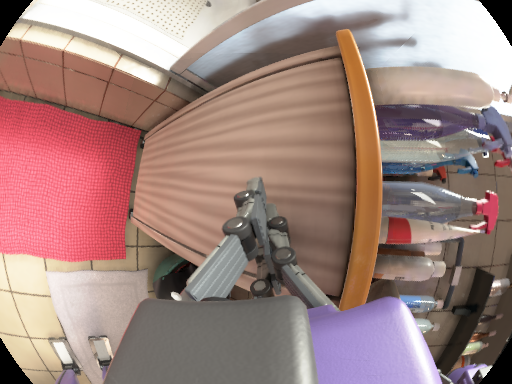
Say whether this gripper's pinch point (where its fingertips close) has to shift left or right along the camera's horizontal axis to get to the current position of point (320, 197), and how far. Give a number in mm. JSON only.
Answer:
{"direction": "right", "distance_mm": 53}

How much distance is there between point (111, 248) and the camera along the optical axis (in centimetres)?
48.2

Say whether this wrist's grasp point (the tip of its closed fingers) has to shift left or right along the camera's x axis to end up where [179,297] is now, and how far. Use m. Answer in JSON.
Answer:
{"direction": "left", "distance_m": 0.025}

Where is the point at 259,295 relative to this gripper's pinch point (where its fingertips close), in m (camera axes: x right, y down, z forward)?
(-0.008, 0.042, -0.048)

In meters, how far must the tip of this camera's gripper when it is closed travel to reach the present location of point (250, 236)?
0.07

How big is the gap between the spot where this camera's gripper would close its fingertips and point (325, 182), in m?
0.07

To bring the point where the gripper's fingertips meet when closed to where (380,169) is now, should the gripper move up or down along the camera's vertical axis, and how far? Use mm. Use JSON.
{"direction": "up", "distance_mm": 43}

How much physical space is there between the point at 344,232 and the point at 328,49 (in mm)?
234

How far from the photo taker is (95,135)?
42.4cm

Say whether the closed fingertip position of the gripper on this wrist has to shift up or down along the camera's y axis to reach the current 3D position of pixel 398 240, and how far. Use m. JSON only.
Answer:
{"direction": "down", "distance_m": 0.035}

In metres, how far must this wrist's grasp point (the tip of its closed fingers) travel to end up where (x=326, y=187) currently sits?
0.07

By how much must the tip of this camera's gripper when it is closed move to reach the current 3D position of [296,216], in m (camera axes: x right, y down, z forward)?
(0.032, -0.001, 0.027)

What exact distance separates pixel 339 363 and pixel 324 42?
39.6 centimetres

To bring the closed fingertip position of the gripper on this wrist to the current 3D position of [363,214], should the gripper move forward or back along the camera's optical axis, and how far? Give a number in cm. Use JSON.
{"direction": "back", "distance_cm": 4.5}

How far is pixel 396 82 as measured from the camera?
11.4 centimetres

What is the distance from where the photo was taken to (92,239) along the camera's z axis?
0.43 m

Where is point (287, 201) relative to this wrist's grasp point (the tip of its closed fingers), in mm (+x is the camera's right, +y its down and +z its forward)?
(23, -16, 35)

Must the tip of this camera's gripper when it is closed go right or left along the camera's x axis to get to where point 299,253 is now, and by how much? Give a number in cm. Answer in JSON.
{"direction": "right", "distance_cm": 3.4}

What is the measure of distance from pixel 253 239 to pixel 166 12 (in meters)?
0.87

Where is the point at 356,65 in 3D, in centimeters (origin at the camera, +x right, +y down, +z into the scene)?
(9.3, -11.8, 11.6)
